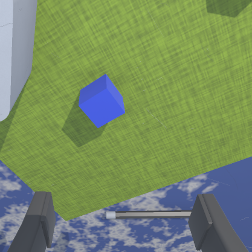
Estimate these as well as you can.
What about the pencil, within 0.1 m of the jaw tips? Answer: no
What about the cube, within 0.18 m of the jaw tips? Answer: yes
